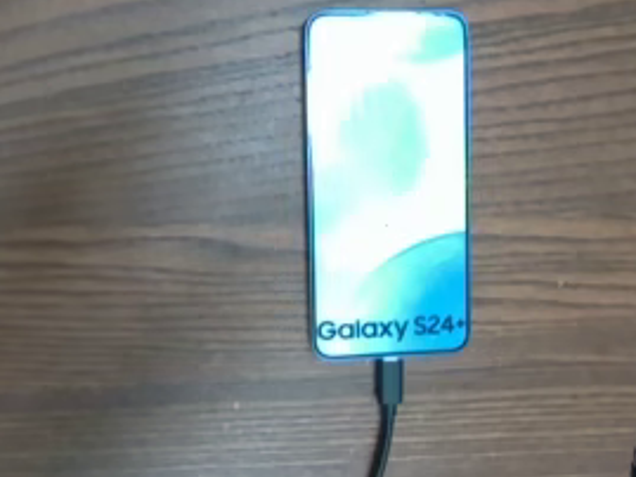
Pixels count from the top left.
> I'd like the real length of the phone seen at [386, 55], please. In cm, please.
15.7 cm
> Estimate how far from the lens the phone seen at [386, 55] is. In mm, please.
346 mm
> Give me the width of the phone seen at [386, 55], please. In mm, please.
74 mm
